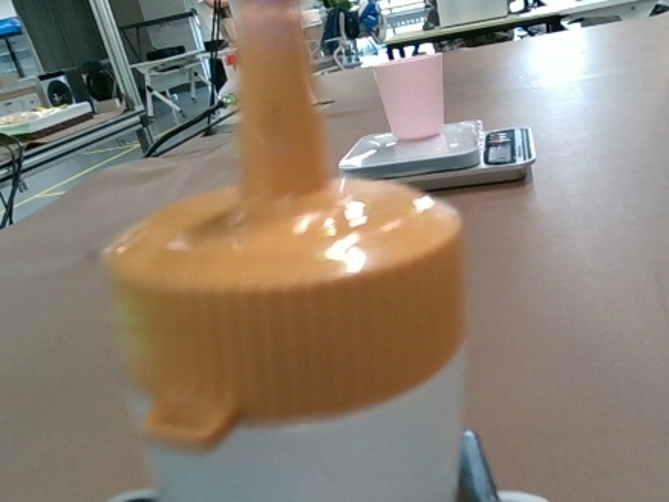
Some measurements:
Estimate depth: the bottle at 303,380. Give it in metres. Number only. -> 0.080
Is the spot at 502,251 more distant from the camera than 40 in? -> No
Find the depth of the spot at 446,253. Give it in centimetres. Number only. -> 8.7
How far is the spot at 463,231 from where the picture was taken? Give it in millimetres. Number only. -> 478
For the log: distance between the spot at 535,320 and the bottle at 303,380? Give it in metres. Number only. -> 0.282
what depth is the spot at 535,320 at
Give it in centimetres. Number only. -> 33.4
